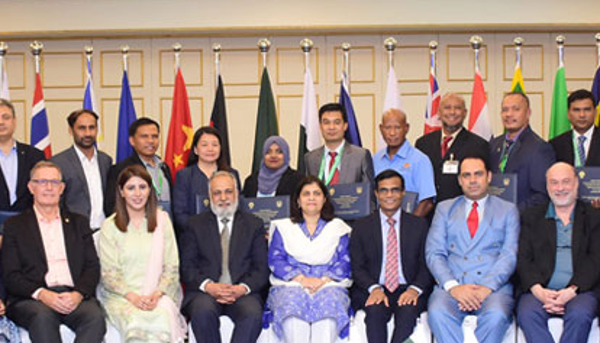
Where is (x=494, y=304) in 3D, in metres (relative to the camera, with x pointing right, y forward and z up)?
(1.13, 5.40, -0.77)

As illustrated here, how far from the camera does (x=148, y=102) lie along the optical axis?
9945 millimetres

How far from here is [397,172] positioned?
594cm

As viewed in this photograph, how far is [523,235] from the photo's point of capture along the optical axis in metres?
5.54

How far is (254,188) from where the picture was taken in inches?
260

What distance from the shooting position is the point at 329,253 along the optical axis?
5.71 m

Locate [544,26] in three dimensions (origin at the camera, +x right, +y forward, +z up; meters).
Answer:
(2.47, 9.45, 1.47)

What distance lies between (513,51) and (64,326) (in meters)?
6.18

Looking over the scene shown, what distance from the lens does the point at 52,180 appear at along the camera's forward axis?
547cm

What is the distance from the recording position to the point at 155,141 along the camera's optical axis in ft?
20.9

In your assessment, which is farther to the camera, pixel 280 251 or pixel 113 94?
pixel 113 94

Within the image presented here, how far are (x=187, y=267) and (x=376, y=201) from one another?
1.34 m

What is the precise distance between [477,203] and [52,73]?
576 centimetres

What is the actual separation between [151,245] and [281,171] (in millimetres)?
1223

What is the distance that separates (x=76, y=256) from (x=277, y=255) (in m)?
1.20

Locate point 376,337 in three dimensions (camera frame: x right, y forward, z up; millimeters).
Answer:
(445, 5476, -974)

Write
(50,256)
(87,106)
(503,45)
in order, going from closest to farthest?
(50,256) → (87,106) → (503,45)

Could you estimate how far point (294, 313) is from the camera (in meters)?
5.46

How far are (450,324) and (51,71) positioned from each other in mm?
6041

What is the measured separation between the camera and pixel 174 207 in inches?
247

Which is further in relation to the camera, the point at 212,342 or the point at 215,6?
the point at 215,6

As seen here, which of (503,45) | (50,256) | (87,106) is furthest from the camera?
(503,45)
